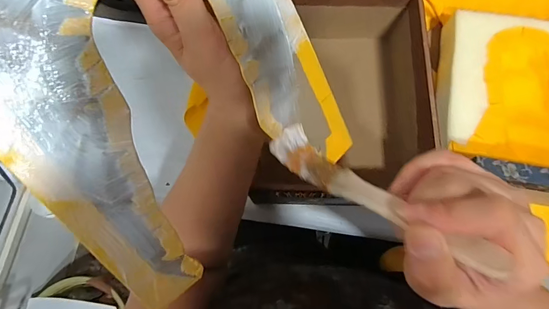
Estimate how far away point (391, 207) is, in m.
0.190
